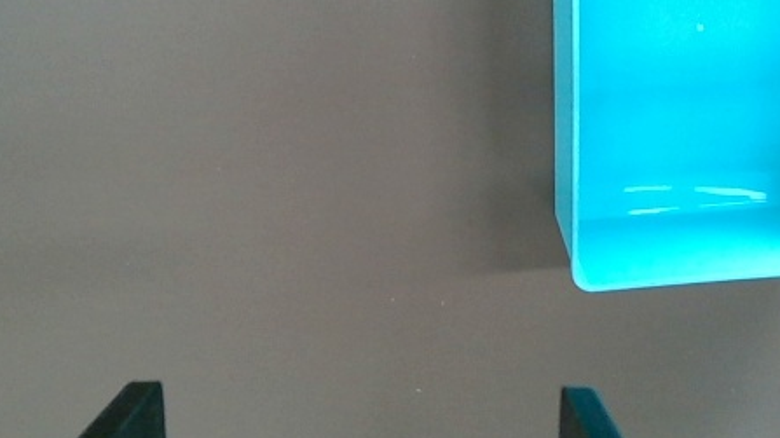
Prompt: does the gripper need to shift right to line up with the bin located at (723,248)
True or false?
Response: true

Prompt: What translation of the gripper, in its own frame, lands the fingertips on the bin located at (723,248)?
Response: right: 9.5 inches, down: 1.8 inches and forward: 12.8 inches

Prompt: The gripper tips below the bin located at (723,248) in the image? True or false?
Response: true

